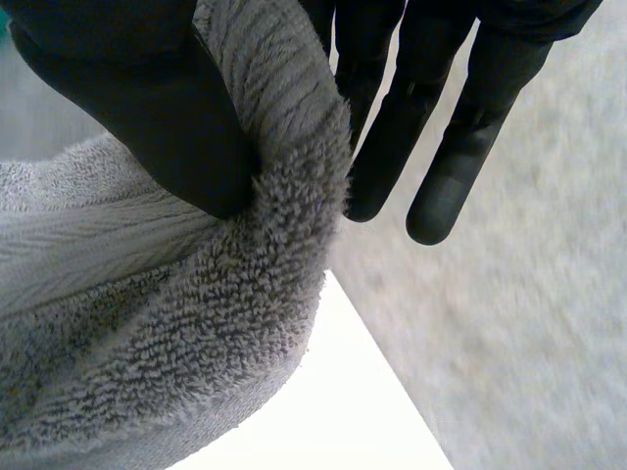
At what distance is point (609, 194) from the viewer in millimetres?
565

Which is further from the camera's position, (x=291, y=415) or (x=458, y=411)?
(x=458, y=411)

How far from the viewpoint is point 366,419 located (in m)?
0.578

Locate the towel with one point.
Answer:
(197, 334)

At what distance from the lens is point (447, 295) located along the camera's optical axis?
68.3 cm

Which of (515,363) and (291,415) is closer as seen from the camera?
(291,415)

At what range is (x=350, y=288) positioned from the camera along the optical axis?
0.775 metres

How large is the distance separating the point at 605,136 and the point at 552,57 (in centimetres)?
14.7

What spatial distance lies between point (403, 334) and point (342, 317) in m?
0.121

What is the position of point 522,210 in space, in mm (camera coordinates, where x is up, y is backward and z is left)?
(35, -621, -344)

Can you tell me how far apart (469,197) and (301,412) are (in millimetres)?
440

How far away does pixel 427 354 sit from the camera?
0.704 m

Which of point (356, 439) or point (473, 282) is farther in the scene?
point (473, 282)

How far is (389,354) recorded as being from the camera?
0.740m

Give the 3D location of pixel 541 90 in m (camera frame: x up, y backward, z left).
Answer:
(0.223, -0.602, -0.364)

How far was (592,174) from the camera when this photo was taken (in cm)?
57.5

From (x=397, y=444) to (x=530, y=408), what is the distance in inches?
9.05

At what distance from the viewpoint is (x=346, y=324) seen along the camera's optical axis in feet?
2.317
